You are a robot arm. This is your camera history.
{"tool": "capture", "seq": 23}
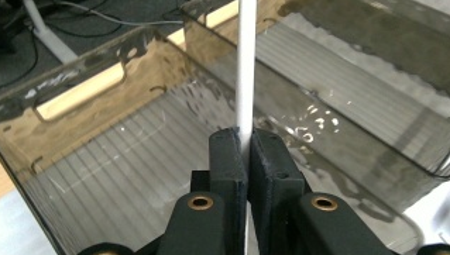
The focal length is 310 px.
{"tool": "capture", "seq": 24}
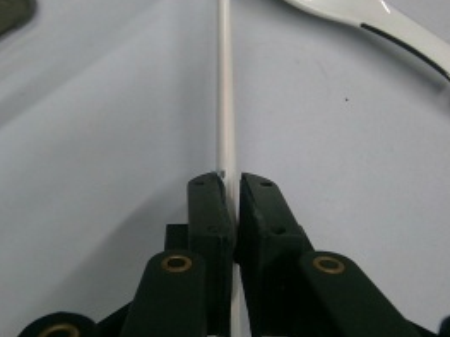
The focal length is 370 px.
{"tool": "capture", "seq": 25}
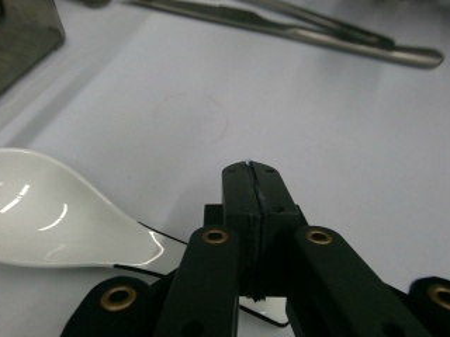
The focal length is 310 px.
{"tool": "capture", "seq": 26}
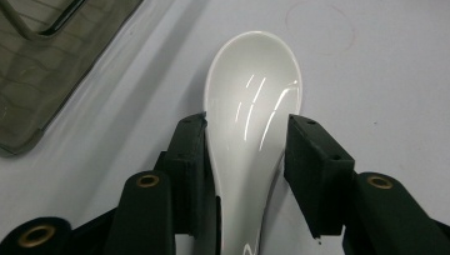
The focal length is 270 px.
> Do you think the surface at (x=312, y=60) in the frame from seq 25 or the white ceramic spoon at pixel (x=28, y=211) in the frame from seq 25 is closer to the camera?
the white ceramic spoon at pixel (x=28, y=211) in the frame from seq 25
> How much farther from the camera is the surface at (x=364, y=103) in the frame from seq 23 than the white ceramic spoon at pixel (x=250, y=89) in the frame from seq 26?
0.230 m
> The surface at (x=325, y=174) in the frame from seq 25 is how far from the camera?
approximately 0.154 m
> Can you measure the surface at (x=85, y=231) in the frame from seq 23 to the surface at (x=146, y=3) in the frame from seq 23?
approximately 1.619 m
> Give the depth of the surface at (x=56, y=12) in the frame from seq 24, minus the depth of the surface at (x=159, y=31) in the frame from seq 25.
-0.052 m
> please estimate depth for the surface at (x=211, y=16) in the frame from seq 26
approximately 0.141 m
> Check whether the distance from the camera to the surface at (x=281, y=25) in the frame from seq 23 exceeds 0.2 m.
yes
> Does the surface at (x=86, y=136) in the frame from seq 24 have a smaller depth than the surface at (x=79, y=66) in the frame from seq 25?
yes
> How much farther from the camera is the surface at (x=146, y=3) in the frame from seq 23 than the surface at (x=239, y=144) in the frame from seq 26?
1.544 m
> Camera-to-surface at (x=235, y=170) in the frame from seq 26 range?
approximately 0.093 m
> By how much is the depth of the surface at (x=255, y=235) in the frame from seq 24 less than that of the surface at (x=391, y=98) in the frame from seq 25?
0.113 m
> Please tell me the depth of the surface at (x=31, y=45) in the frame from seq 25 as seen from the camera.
approximately 0.159 m
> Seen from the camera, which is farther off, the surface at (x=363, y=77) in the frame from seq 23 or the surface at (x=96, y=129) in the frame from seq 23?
the surface at (x=363, y=77) in the frame from seq 23
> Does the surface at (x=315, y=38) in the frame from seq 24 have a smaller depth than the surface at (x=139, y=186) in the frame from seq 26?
no
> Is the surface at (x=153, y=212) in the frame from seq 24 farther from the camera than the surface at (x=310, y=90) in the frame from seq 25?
no
